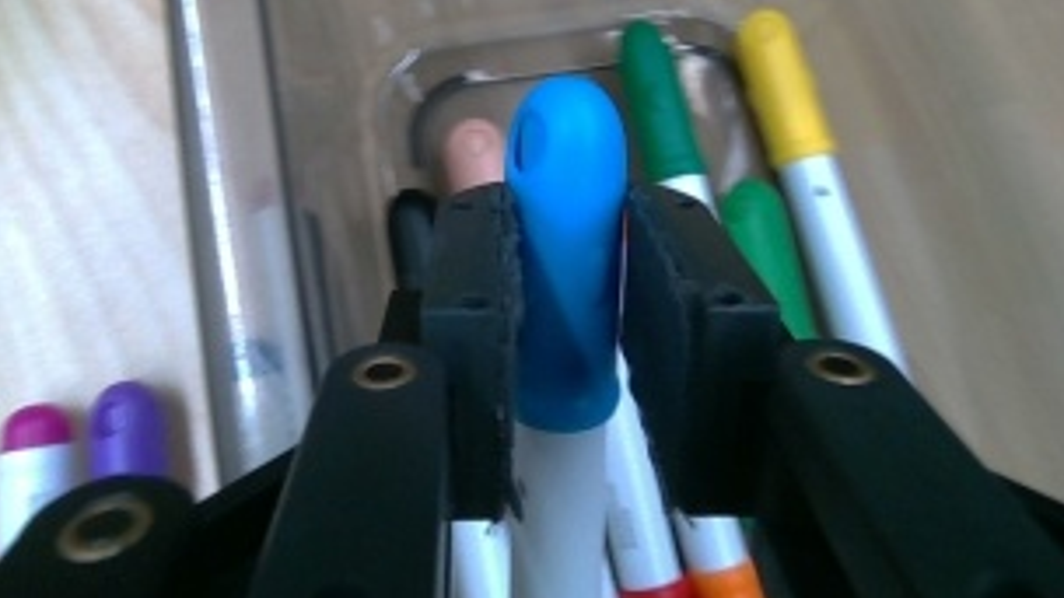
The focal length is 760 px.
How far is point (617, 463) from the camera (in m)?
0.175
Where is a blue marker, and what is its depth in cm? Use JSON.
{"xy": [568, 148], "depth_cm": 9.9}
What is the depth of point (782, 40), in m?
0.217
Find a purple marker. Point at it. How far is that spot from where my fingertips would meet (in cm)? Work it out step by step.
Where the fingertips would meet: pixel (562, 237), depth ≈ 11.2 cm
Purple marker: pixel (131, 445), depth ≈ 17.0 cm
Ahead = object depth - fingertip depth = 17.0 - 11.2 = 5.8 cm
Right of the fingertips ≈ -9.2 cm
Down from the fingertips ≈ 5.0 cm
Distance = √(ahead² + right² + down²) = √(5.8² + (-9.2)² + 5.0²) = 12.0 cm
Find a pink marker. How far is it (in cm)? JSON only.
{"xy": [36, 449], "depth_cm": 16.9}
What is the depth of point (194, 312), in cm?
19.4
